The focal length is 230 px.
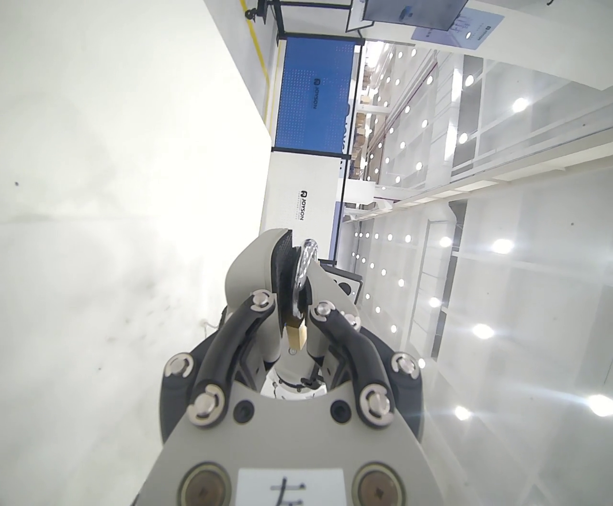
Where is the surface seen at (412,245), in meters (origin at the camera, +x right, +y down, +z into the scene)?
(4.059, -0.293, 8.040)

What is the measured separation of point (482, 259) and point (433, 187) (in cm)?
265.9

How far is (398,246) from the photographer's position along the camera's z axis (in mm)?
8474

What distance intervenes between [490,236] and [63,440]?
806.3cm

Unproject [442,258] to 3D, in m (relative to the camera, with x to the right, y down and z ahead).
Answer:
(4.681, 0.166, 7.311)

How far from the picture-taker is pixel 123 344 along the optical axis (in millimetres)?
208

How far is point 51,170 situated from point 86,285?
0.082m

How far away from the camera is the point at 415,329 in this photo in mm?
7780

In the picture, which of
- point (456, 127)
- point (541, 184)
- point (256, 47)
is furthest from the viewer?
point (456, 127)

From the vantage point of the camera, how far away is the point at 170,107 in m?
0.217

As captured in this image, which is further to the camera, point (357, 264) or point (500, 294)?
point (357, 264)

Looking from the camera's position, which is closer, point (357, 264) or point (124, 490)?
point (124, 490)

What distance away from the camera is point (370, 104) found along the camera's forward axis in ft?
26.664

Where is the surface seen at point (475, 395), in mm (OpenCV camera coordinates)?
(4718, 3770, 5733)

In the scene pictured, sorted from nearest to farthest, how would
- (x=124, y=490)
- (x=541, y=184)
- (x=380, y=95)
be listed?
(x=124, y=490), (x=541, y=184), (x=380, y=95)

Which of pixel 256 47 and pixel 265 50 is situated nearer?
pixel 256 47

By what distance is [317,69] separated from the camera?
291.0cm

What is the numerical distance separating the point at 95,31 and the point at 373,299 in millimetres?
9680

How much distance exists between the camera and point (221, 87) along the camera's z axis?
0.311 metres

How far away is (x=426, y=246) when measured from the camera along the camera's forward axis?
7711 millimetres

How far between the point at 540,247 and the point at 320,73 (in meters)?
6.079

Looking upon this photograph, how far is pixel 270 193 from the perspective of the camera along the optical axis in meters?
3.168

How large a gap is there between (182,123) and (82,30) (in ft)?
0.400
